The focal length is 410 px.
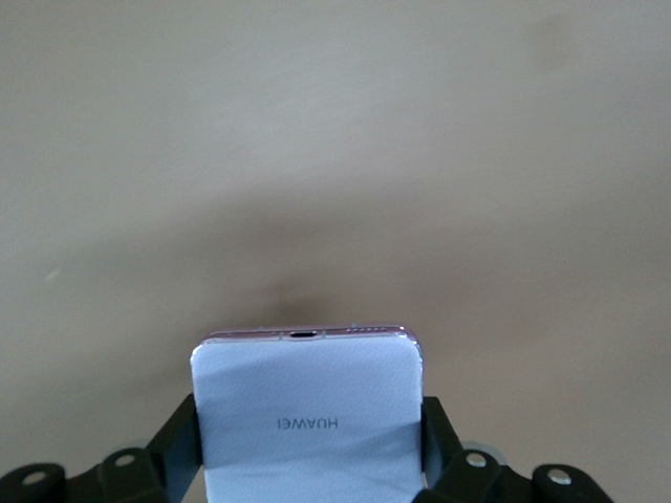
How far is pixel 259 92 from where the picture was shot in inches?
8.78

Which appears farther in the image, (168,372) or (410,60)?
(168,372)

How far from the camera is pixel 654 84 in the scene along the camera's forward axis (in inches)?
9.94

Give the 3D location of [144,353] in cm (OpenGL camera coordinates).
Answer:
(-11.8, -5.9, -24.6)

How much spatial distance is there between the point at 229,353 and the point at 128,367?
0.157 metres

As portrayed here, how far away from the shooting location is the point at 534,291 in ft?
0.892

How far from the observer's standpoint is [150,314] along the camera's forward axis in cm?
24.1

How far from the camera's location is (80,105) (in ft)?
0.697

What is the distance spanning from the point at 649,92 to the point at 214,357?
0.298 metres

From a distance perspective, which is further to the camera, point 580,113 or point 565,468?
point 580,113

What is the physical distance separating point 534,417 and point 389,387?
22.0 centimetres

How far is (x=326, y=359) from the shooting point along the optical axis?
0.414 feet

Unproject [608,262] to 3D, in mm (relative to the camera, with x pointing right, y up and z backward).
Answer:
(184, -4, -275)

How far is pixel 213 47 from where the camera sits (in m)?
0.215

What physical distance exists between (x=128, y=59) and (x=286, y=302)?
0.158 m

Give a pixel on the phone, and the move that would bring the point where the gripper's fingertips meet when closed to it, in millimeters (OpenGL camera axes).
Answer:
(310, 418), offset (1, 10, 34)

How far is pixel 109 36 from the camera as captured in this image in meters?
0.208

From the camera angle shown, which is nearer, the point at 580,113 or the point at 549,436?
the point at 580,113
